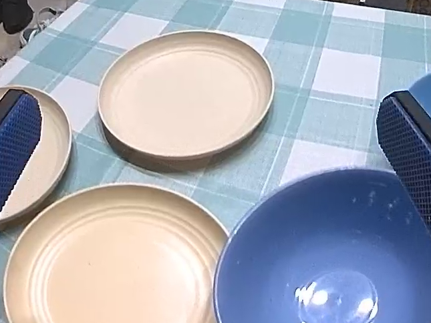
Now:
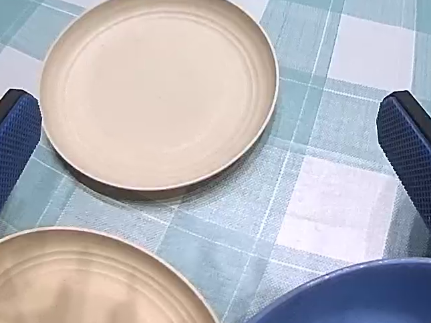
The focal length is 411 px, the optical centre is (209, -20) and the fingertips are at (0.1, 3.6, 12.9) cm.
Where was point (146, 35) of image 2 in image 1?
[175, 66]
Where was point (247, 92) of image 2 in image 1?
[251, 98]
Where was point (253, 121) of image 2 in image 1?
[255, 116]
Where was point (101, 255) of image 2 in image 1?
[149, 207]
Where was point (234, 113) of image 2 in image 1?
[241, 112]
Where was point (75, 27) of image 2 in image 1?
[123, 59]
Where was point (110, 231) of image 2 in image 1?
[156, 185]
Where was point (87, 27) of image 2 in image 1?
[132, 59]
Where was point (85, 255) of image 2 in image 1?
[135, 206]
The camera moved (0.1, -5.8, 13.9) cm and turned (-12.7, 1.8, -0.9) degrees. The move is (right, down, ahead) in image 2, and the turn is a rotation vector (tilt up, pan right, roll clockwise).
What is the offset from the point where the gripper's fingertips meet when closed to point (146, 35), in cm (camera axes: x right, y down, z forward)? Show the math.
Match in image 1: (175, 66)
Lens distortion: small
Corrected for the turn = (175, 66) rotated by (12.7, -1.8, 0.9) degrees = (162, -27)
Disparity in y = -27 − 35 = -62 px
Pixels from centre = -27 − (-20) = -7 px
Depth = (focal length × move down − pixels from centre × move ahead) / disparity = (411 × (-5.8) − (-7) × 13.9) / (-62) = (-2383.8 − (-97.3)) / (-62) = -2286.5 / (-62) = 36.9 cm
Right of the camera ≈ -5.8 cm
Down from the camera ≈ 5.0 cm
Offset = (right, down, depth) − fingertips = (-5.8, 5.0, 36.9) − (0.1, 3.6, 12.9) = (-5.9, 1.4, 24.0) cm
Between the fingers? no
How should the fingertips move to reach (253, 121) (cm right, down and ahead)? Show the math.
Match in image 1: (255, 116)
Lens distortion: small
Corrected for the turn = (255, 116) rotated by (12.7, -1.8, 0.9) degrees = (239, 21)
Disparity in y = 21 − 121 = -100 px
Pixels from centre = 21 − (-20) = 41 px
Depth = (focal length × move down − pixels from centre × move ahead) / disparity = (411 × (-5.8) − 41 × 13.9) / (-100) = (-2383.8 − 569.9) / (-100) = -2953.7 / (-100) = 29.5 cm
Right of the camera ≈ 3.3 cm
Down from the camera ≈ 10.7 cm
Offset = (right, down, depth) − fingertips = (3.3, 10.7, 29.5) − (0.1, 3.6, 12.9) = (3.2, 7.1, 16.6) cm
Between the fingers? no
